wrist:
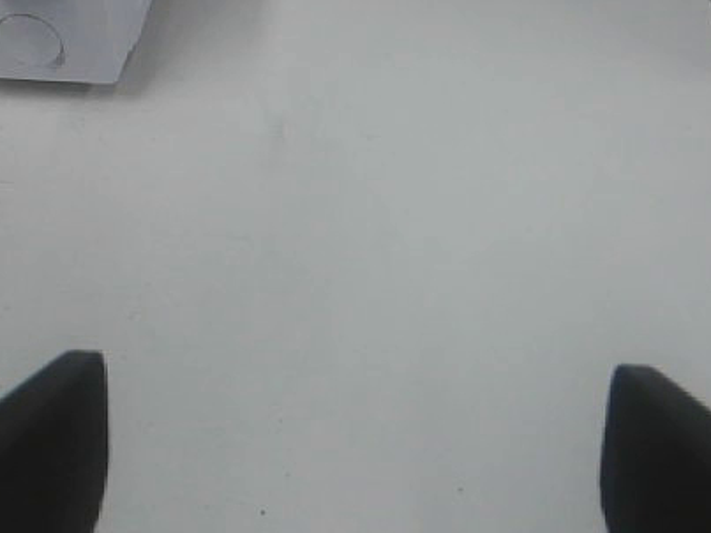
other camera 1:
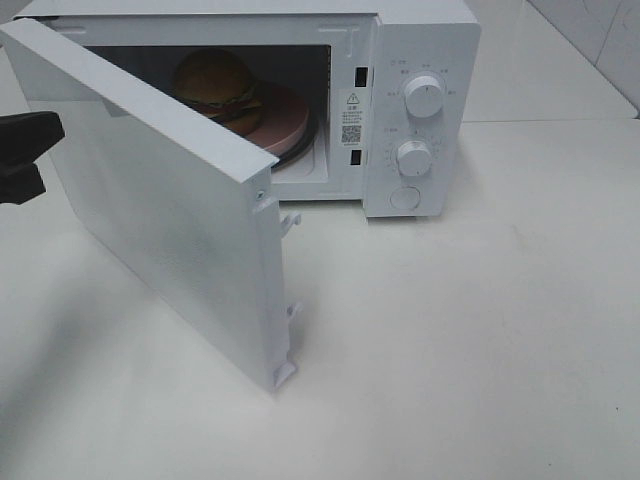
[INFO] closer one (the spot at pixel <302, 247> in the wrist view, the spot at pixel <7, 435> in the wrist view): the spot at pixel <7, 435> in the wrist view
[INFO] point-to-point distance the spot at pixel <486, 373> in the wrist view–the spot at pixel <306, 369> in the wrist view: 8 centimetres
